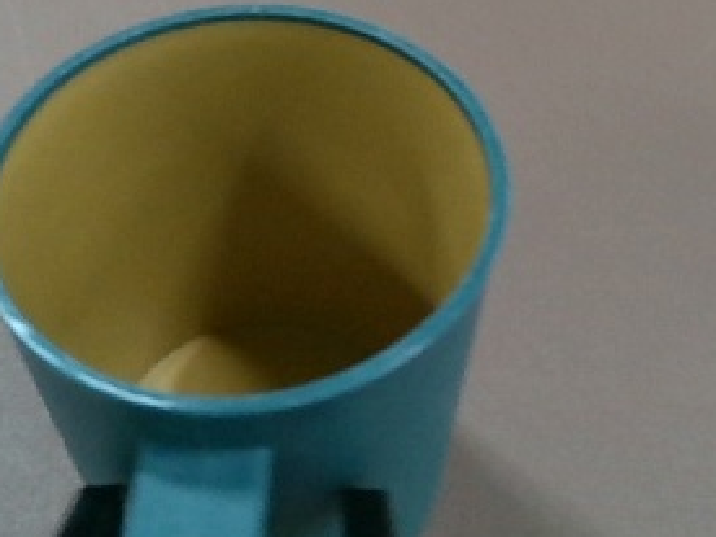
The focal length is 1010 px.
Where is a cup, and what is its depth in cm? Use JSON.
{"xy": [239, 211], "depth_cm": 20.2}
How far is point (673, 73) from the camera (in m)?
0.313
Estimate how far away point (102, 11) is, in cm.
33.9
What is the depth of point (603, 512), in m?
0.219
